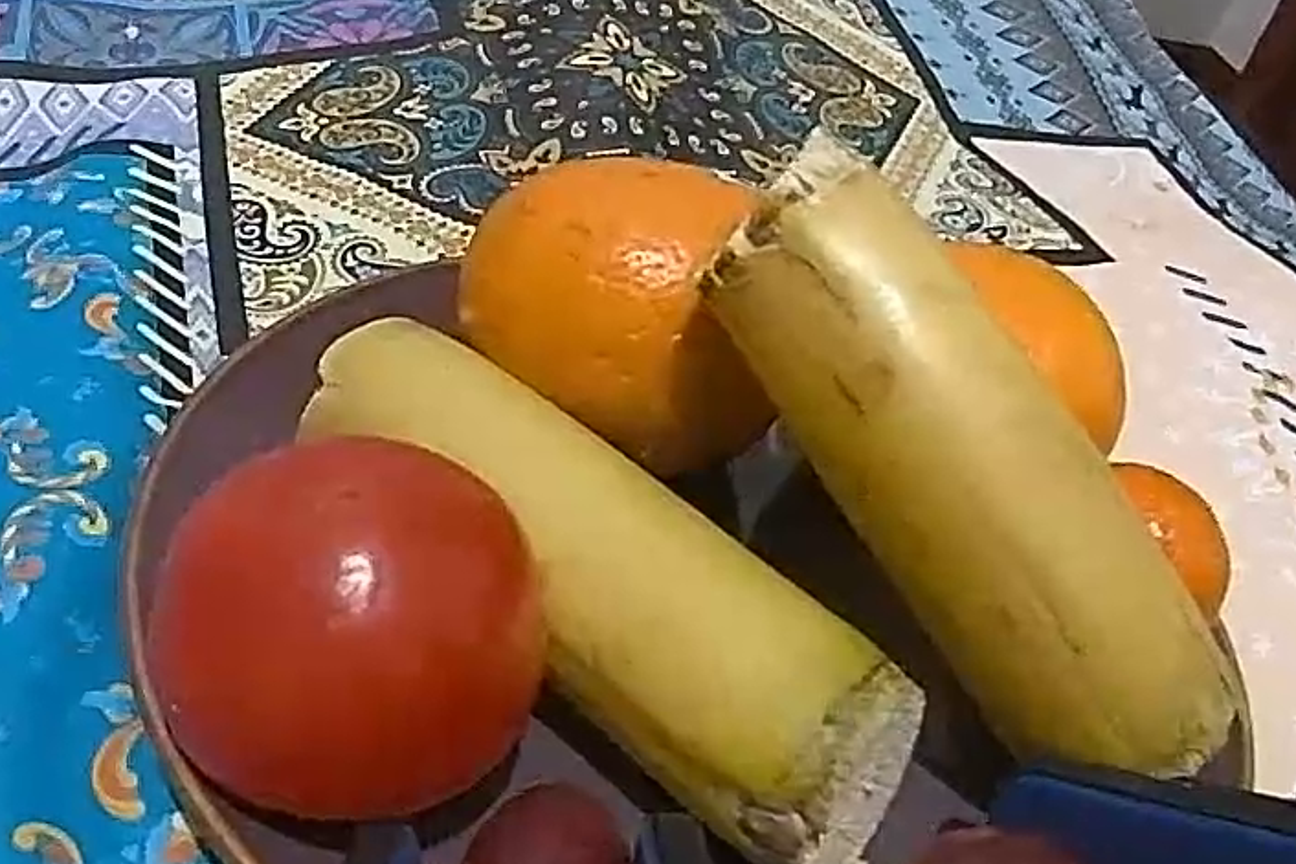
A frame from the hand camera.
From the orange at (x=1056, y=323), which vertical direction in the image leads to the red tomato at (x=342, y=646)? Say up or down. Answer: Down.
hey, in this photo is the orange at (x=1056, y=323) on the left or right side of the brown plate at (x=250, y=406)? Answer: Right.
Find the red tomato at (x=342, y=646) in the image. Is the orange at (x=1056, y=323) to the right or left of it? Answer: Right.
